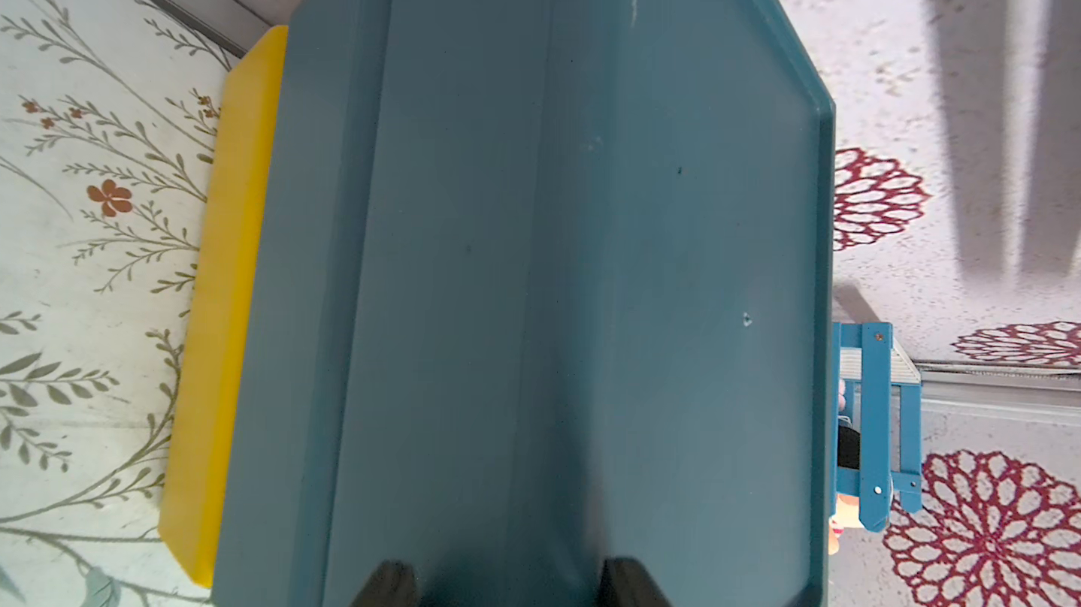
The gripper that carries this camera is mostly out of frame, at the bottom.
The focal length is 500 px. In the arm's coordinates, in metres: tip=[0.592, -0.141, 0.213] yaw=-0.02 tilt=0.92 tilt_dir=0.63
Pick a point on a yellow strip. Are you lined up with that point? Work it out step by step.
Yellow strip: pixel (192, 506)
Spot straight below the gripper: (521, 586)
Gap right in the picture: about -0.019 m
Gap up in the picture: about -0.016 m (measured parallel to the ground, though from here the point appears above the landing spot)
Picture right, in the arm's axes = (cos(yaw), sin(yaw)) = (cos(-0.02), sin(-0.02)) = (1.000, -0.020)
Picture up, in the arm's axes = (-sin(yaw), cos(yaw)) = (0.020, 1.000)
Move = gap right * picture right + gap up * picture up = -0.019 * (1.000, -0.020) + (-0.016) * (0.020, 1.000) = (-0.019, -0.016) m
Goal = tip + move = (0.592, -0.141) + (-0.019, -0.016) = (0.573, -0.157) m
Distance to move = sqrt((-0.019)^2 + (-0.016)^2) = 0.025 m
Lined up (within 0.02 m)? 0.025 >= 0.02, so no
